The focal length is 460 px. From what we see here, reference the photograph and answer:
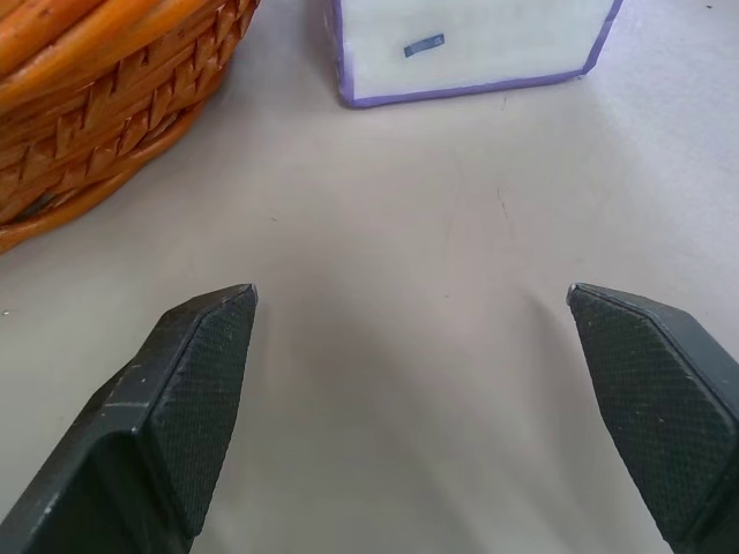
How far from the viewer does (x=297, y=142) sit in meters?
0.143

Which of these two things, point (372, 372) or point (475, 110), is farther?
point (475, 110)

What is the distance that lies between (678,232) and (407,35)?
96 mm

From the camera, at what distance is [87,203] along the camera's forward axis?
0.416 ft

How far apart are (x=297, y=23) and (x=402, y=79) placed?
59 millimetres

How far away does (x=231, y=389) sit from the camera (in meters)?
0.085

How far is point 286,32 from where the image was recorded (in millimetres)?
170

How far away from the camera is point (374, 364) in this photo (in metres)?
0.107

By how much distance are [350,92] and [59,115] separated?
0.264 feet

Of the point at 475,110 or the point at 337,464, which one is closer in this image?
the point at 337,464

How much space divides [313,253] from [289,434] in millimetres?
48

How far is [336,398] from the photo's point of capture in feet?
0.334

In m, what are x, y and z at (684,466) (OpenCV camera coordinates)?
(0.045, 0.027, 0.064)

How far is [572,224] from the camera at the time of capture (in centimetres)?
12.8

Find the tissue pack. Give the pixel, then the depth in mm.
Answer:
(468, 53), 142 mm

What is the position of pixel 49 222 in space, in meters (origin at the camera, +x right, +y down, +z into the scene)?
(-0.087, -0.015, 0.123)

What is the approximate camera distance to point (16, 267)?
119 mm
